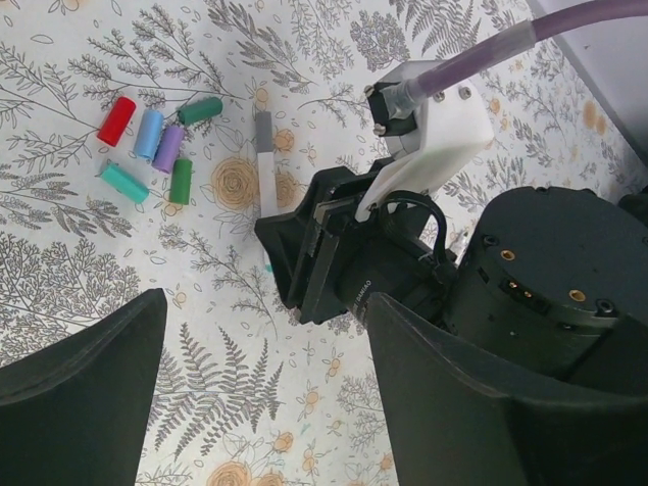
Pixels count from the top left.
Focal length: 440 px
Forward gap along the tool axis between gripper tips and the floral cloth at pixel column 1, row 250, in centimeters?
7.8 cm.

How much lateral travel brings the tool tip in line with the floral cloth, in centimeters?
Left by 15.7 cm.

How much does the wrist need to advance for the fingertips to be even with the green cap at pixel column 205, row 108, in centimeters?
18.7 cm.

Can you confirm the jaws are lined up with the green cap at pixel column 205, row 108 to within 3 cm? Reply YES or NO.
NO.

